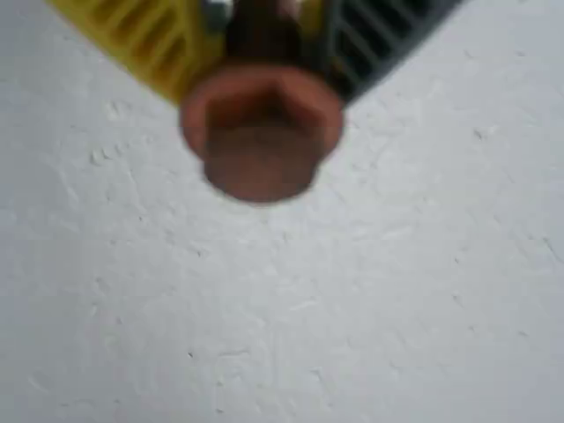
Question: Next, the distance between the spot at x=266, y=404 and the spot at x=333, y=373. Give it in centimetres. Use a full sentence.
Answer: The Euclidean distance from the spot at x=266, y=404 to the spot at x=333, y=373 measures 5.8 centimetres.

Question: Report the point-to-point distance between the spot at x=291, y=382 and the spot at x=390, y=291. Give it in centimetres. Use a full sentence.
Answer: The segment joining the spot at x=291, y=382 and the spot at x=390, y=291 has a length of 10.4 centimetres.

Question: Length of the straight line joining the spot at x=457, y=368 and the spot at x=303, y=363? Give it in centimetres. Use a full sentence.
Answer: Taking depth into account, the spot at x=457, y=368 and the spot at x=303, y=363 are 10.9 centimetres apart.

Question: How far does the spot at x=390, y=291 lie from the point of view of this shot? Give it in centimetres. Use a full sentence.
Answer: The camera sees the spot at x=390, y=291 at a depth of 29.7 centimetres.

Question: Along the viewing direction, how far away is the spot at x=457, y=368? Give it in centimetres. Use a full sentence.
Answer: The photo places the spot at x=457, y=368 at a depth of 28.3 centimetres.

